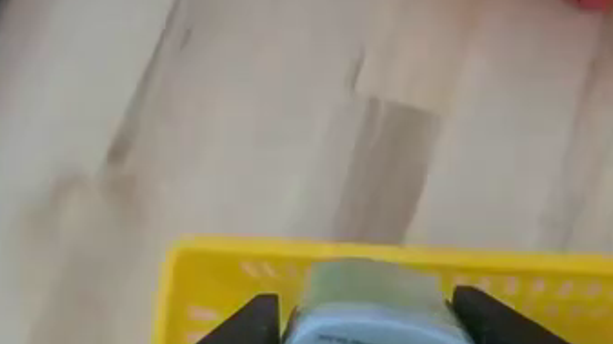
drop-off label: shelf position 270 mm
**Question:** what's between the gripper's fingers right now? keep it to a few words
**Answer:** a rounded, pale greenish and light blue object

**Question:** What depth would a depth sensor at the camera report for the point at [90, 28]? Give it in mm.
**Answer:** ~279 mm

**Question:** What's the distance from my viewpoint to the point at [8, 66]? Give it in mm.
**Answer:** ~284 mm

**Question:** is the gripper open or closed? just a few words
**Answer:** partly open, around an object

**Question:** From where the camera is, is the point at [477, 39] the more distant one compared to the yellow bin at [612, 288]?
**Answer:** Yes

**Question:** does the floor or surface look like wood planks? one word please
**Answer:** yes

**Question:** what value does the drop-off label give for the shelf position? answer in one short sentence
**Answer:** the label gives a shelf position of 270 mm.

